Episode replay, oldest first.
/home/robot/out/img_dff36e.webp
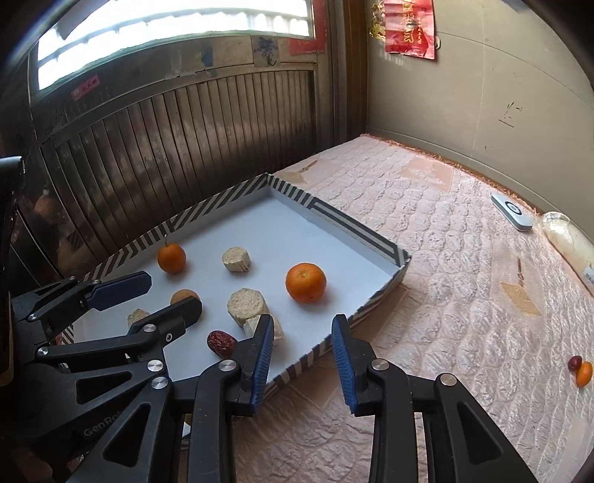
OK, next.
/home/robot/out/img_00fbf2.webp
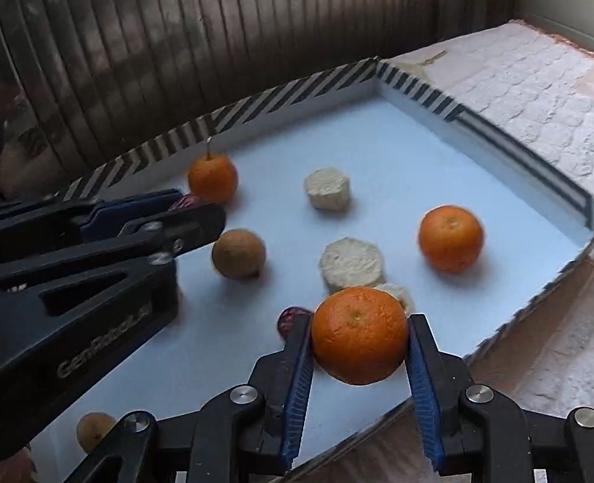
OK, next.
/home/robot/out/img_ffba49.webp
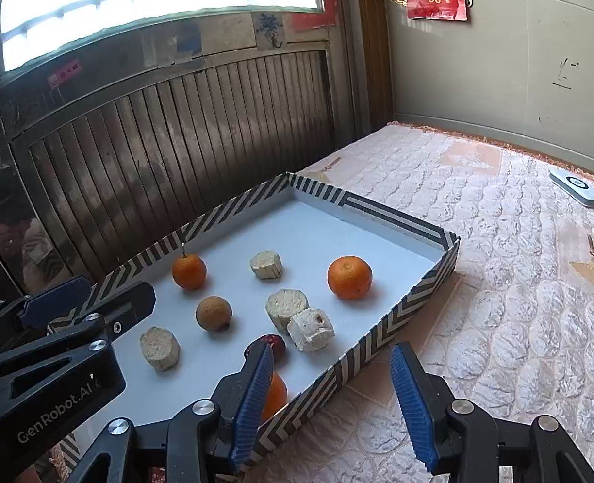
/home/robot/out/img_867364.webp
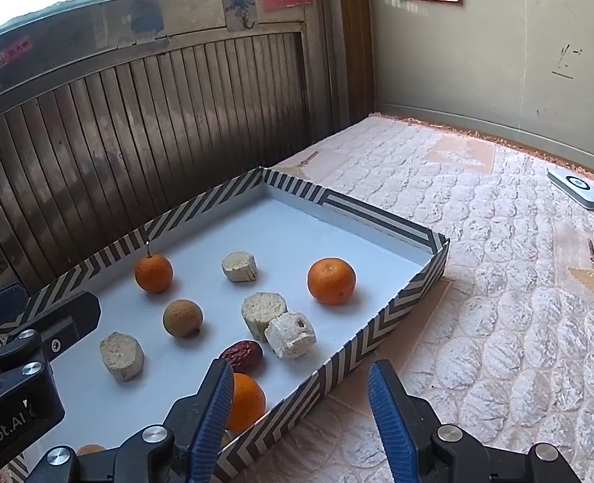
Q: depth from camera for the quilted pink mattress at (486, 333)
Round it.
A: I'd estimate 20 centimeters.
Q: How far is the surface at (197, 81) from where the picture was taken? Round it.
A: Maybe 46 centimeters.
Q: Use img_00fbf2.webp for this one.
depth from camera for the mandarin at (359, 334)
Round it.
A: Estimated at 10 centimeters.
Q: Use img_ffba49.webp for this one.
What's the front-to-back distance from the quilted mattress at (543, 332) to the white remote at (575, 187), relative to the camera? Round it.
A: It's 13 centimeters farther away.
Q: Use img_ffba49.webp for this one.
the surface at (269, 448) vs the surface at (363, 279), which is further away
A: Looks like the surface at (363, 279).
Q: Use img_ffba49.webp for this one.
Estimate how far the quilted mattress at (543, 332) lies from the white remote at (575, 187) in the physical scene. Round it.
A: My estimate is 30 centimeters.
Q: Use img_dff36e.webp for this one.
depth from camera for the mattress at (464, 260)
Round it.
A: It's about 22 centimeters away.
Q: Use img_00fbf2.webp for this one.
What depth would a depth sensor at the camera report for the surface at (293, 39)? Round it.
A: Roughly 40 centimeters.
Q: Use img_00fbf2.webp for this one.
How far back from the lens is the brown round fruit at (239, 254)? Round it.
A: 18 centimeters.
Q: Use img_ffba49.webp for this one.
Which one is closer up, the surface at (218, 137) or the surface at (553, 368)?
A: The surface at (553, 368), it seems.
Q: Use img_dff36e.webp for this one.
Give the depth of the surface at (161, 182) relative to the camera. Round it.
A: I'd say 33 centimeters.
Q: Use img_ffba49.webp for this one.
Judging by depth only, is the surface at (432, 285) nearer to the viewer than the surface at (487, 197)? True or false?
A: true
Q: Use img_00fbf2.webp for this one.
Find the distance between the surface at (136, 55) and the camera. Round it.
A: Approximately 30 centimeters.
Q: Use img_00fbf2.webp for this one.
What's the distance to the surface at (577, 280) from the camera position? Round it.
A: Maybe 16 centimeters.
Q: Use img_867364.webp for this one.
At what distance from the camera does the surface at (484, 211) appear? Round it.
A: 33 centimeters from the camera.
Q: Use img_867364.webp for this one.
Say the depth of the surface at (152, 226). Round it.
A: 30 centimeters from the camera.
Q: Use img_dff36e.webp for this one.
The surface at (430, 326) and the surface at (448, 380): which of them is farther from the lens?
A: It's the surface at (430, 326).
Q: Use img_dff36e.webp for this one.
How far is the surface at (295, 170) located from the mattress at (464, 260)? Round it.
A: roughly 31 centimeters
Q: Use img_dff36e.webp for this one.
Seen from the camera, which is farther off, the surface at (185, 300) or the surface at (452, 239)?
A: The surface at (452, 239) is deeper.
